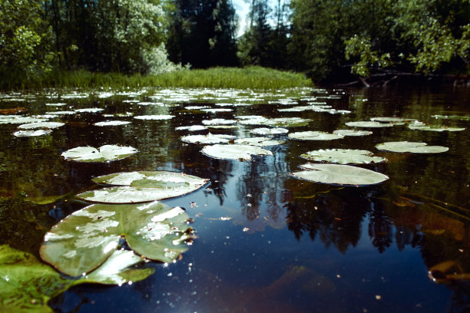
From the camera, how far is the lily pad @ x=108, y=231, in centimeters? Roughly is fine.
Maybe 49 cm.

